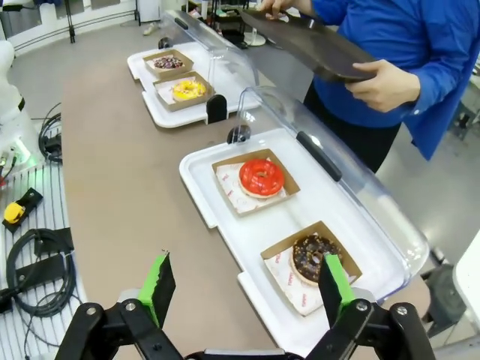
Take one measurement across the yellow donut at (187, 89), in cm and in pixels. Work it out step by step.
Real size: about 9.3 cm
Edge pixels: (172, 92), (205, 86)
Size in the image = sqrt((205 - 172)^2 + (92 - 86)^2) = 34 px
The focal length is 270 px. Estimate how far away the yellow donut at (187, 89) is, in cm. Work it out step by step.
Distance from the camera = focal length * real size / size in the image = 270 * 9.3 / 34 = 73.9 cm
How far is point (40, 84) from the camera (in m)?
2.252
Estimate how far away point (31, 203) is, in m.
0.617
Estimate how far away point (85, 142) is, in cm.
60.2
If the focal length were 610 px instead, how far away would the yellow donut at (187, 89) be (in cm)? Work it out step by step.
Distance from the camera = focal length * real size / size in the image = 610 * 9.3 / 34 = 166.9 cm
